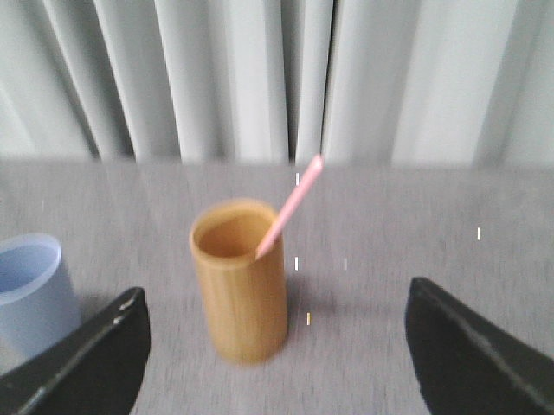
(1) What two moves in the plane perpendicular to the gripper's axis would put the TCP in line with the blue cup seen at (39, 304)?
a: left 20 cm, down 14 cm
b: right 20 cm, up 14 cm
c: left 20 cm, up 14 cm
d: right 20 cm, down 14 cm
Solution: a
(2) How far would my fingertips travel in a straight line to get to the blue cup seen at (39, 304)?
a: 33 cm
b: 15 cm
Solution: a
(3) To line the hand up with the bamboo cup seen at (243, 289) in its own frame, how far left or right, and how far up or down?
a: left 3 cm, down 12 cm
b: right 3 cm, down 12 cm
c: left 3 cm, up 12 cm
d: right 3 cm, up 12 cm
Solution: a
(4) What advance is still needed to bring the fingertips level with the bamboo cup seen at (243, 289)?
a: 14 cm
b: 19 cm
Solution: b
